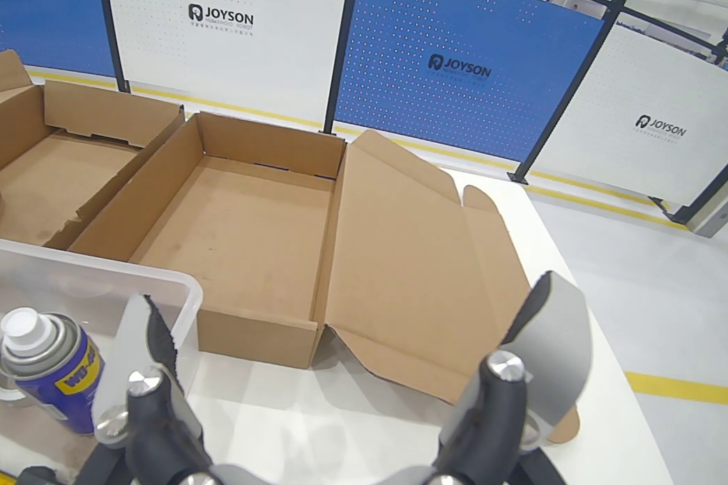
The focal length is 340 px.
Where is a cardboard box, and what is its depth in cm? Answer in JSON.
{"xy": [296, 233], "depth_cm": 41.4}
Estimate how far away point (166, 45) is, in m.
2.094
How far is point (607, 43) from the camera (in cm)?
179.6
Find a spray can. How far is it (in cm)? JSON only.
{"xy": [45, 352], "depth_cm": 16.9}
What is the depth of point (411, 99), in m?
2.191
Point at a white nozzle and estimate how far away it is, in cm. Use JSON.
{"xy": [26, 329], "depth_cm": 16.1}
